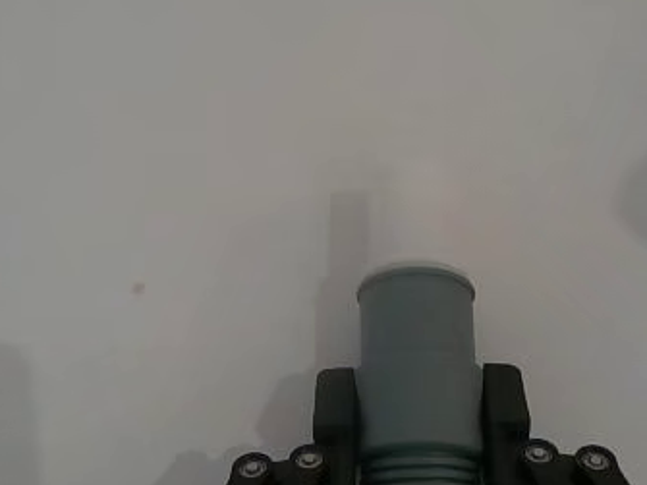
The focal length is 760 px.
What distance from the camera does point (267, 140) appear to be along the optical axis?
0.204 metres

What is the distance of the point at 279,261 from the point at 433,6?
0.090m

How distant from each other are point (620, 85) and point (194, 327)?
0.427 feet

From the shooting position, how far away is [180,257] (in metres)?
0.190

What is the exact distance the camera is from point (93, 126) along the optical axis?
0.683ft

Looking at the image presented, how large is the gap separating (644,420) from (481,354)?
0.039 metres

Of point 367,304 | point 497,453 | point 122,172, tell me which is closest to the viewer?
point 497,453

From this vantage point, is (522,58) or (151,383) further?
(522,58)

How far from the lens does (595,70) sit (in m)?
0.208

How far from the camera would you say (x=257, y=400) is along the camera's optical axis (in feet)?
0.561

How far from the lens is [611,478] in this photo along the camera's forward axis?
135mm

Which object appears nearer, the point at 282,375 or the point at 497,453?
the point at 497,453

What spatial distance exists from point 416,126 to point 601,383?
3.22 inches

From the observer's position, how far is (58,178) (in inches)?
7.93

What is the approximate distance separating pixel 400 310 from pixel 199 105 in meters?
0.085

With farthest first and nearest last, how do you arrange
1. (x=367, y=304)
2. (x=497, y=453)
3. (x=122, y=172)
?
(x=122, y=172) > (x=367, y=304) > (x=497, y=453)

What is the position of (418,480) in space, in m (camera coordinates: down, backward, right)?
(0.046, -0.144, 0.018)

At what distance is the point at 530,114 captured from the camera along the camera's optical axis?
7.97 inches

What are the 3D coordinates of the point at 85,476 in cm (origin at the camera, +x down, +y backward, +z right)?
(5.1, -16.6, -5.1)

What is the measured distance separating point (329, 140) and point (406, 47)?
37mm

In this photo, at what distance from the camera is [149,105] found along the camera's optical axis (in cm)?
21.1

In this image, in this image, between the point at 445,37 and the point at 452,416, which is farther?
the point at 445,37

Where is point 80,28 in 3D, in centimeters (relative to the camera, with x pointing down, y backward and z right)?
(-5.9, -22.3, -6.7)
